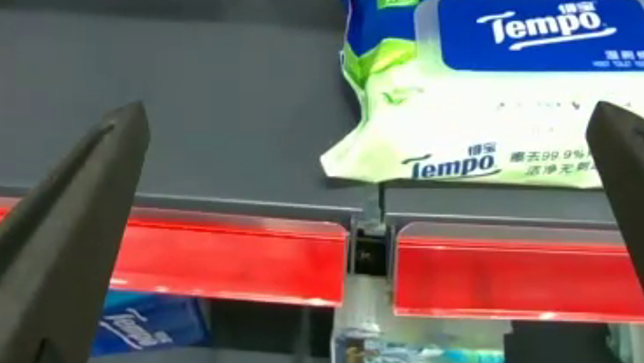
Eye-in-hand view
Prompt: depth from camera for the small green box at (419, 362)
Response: 47.2 centimetres

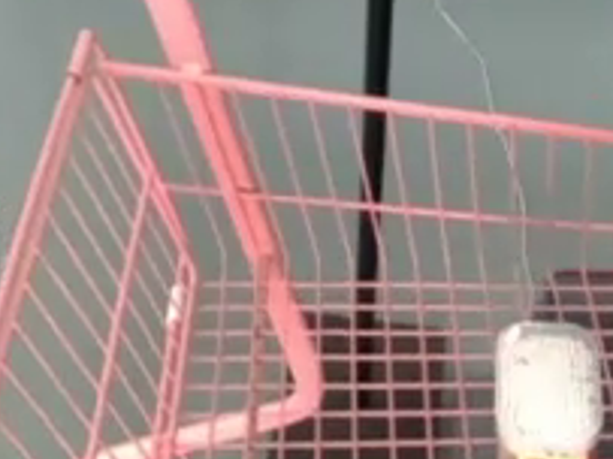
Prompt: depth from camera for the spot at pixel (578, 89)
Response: 186.0 centimetres

